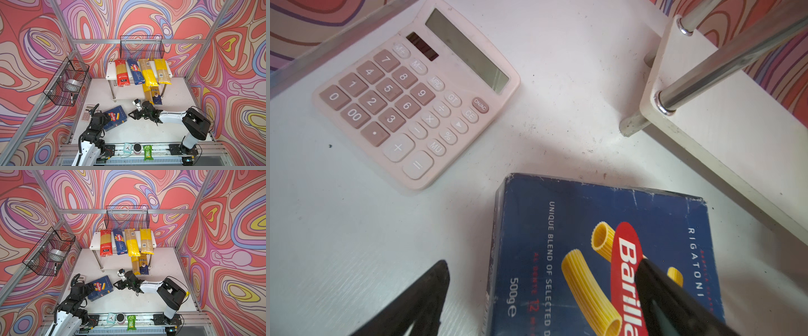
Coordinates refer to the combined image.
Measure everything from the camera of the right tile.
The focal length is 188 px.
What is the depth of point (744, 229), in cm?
29.8
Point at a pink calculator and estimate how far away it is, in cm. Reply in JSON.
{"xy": [416, 93], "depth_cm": 17.5}
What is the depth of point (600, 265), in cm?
13.3
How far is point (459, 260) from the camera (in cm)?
16.9
